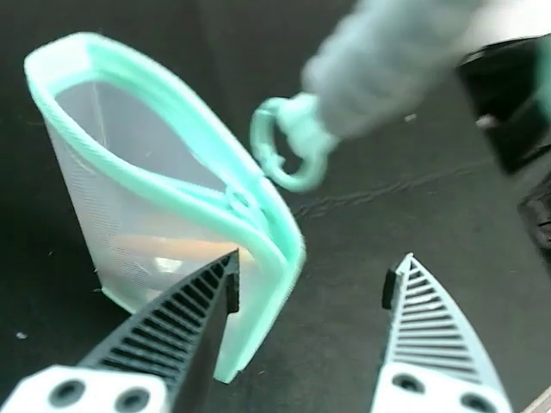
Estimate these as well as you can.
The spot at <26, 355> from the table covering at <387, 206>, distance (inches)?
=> 14.3 in
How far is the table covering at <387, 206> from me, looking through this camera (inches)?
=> 17.4 in
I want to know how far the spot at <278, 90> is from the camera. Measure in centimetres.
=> 45.2 cm
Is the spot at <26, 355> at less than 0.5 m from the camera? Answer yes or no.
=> yes
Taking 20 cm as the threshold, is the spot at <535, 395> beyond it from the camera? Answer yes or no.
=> yes
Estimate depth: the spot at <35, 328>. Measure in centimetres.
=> 28.9 cm
